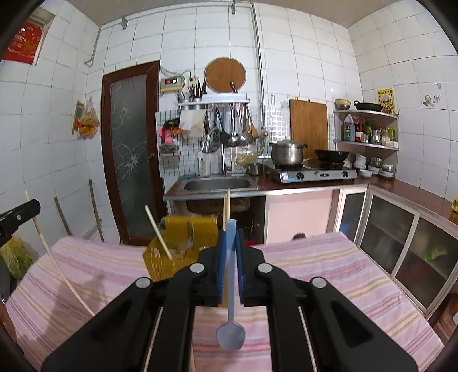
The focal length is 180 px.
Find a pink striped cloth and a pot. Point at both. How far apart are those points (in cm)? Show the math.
Pink striped cloth: pixel (329, 275), depth ≈ 33.0 cm
Pot: pixel (286, 153), depth ≈ 116.1 cm
Difference across the image ≈ 47.1 cm
Depth difference = 116.1 − 33.0 = 83.1 cm
Distance = √(difference across the image² + depth difference²) = √(47.1² + 83.1²) = 95.5 cm
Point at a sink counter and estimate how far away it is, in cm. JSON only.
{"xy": [217, 183], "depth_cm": 124.7}
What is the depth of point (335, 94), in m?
1.454
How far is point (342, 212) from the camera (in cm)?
114.1
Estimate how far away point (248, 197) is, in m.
1.148
